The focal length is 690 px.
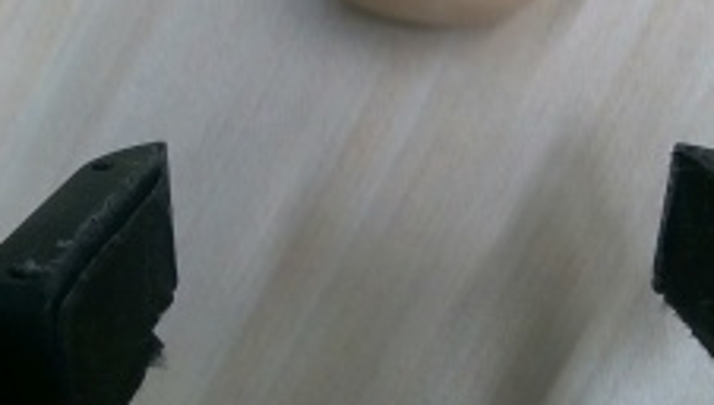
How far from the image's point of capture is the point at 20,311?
0.212 ft

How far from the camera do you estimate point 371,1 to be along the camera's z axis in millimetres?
113

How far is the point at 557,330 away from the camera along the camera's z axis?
12.6cm

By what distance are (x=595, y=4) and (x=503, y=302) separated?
58mm

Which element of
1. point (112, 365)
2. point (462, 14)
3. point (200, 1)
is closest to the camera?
point (112, 365)

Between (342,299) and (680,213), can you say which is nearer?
(680,213)

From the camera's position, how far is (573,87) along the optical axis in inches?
4.96

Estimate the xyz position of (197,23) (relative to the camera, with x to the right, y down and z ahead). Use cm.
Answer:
(-3.1, -3.5, 13.2)

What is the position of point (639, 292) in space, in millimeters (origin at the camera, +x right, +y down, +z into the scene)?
(51, 16, 125)

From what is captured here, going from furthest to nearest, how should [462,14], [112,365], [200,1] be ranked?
[200,1] → [462,14] → [112,365]

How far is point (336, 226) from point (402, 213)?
0.041 ft

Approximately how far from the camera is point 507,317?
127 millimetres

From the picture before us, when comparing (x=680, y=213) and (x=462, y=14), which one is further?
(x=462, y=14)

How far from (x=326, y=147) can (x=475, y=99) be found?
0.03m

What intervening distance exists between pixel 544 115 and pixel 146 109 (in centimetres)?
7.6

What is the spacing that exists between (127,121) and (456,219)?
66mm

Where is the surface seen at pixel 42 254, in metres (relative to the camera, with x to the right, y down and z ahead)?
(-0.031, 0.005, 0.067)

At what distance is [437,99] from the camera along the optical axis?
0.13 m

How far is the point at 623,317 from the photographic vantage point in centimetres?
12.5

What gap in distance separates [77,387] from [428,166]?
0.250ft

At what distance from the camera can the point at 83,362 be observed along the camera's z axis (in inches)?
2.75

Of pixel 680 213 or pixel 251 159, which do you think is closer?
pixel 680 213

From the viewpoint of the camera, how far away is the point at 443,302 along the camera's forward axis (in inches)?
5.02
